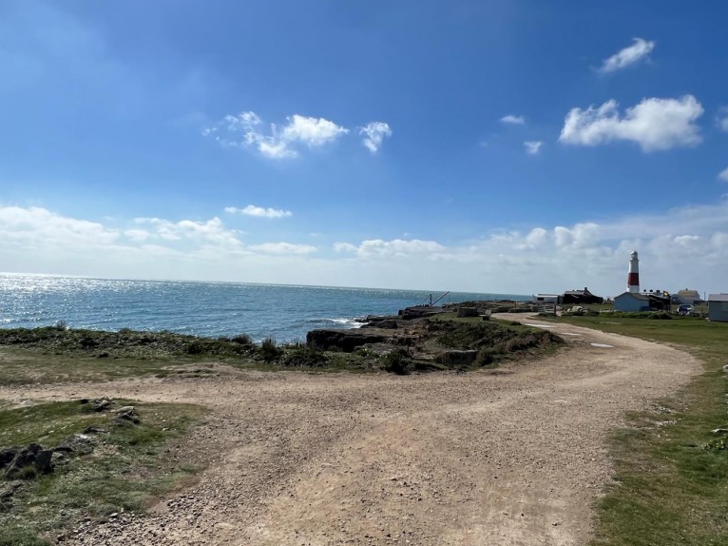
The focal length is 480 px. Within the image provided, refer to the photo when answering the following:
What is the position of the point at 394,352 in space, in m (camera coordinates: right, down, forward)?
(1.36, 3.53, 20.92)

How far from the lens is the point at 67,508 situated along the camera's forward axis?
6.86 meters

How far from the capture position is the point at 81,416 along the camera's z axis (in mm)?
11189

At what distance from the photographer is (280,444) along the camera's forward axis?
994 centimetres

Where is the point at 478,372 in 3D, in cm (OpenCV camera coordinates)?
(465, 407, 1927)

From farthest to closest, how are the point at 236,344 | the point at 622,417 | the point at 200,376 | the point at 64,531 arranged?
the point at 236,344 → the point at 200,376 → the point at 622,417 → the point at 64,531

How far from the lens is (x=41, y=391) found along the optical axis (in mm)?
14661

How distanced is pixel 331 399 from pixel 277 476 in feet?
18.5

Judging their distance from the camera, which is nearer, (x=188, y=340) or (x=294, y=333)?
(x=188, y=340)

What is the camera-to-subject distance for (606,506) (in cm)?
713

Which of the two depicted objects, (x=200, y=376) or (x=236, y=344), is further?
(x=236, y=344)

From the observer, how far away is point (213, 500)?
736cm

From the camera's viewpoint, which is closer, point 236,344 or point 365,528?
point 365,528

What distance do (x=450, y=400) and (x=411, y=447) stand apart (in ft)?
14.8

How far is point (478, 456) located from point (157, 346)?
724 inches

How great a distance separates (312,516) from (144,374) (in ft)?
41.3

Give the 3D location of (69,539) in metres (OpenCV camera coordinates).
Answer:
(-3.83, 3.48, 6.16)

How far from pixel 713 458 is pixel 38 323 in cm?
5995

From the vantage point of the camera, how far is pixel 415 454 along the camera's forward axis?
9.44 metres

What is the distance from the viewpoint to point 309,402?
13535 mm

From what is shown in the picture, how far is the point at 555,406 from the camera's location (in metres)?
13.4

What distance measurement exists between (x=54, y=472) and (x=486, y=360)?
1728 cm

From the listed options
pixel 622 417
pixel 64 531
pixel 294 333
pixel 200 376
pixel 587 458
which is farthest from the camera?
pixel 294 333
